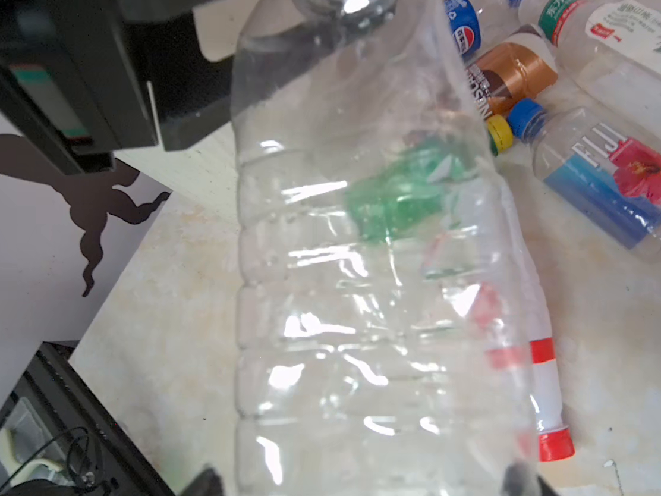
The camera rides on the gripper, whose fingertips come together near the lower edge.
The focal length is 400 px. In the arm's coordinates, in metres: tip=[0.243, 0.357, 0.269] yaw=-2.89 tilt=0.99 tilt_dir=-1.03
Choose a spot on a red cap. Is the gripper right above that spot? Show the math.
Red cap: pixel (554, 441)
Where the gripper would land: (488, 474)
Gap right in the picture ≈ 0.050 m
Gap up in the picture ≈ 0.018 m
Picture right, in the arm's axes = (cos(yaw), sin(yaw)) = (cos(-2.89), sin(-2.89)) = (-0.969, -0.249)
Picture up, in the arm's axes = (-sin(yaw), cos(yaw)) = (0.249, -0.969)
Move = gap right × picture right + gap up × picture up = 0.050 × (-0.969, -0.249) + 0.018 × (0.249, -0.969) = (-0.044, -0.030) m
Goal = tip + move = (0.243, 0.357) + (-0.044, -0.030) = (0.199, 0.327) m
Length of the move = √((-0.044)² + (-0.030)²) = 0.053 m
Lined up (within 0.02 m)? 0.053 ≥ 0.02, so no
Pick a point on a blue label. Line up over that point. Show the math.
Blue label: pixel (578, 181)
Where the gripper would land: (488, 474)
Gap right in the picture ≈ 0.100 m
Gap up in the picture ≈ 0.188 m
Picture right, in the arm's axes = (cos(yaw), sin(yaw)) = (cos(-2.89), sin(-2.89)) = (-0.969, -0.249)
Picture up, in the arm's axes = (-sin(yaw), cos(yaw)) = (0.249, -0.969)
Move = gap right × picture right + gap up × picture up = 0.100 × (-0.969, -0.249) + 0.188 × (0.249, -0.969) = (-0.050, -0.207) m
Goal = tip + move = (0.243, 0.357) + (-0.050, -0.207) = (0.193, 0.150) m
Length of the move = √((-0.050)² + (-0.207)²) = 0.213 m
Lined up to begin with (within 0.02 m)? 0.213 ≥ 0.02, so no
